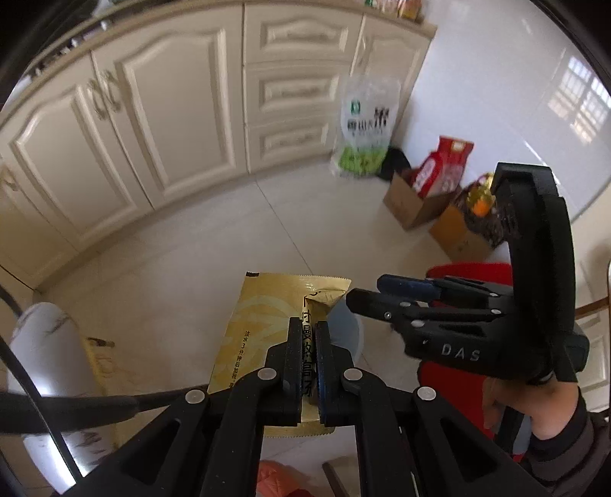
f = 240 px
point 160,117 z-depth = 50.8 cm
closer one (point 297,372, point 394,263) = Point 297,372
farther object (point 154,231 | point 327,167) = Point 327,167
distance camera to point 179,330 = 70.4 cm
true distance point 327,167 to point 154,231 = 86.2 cm
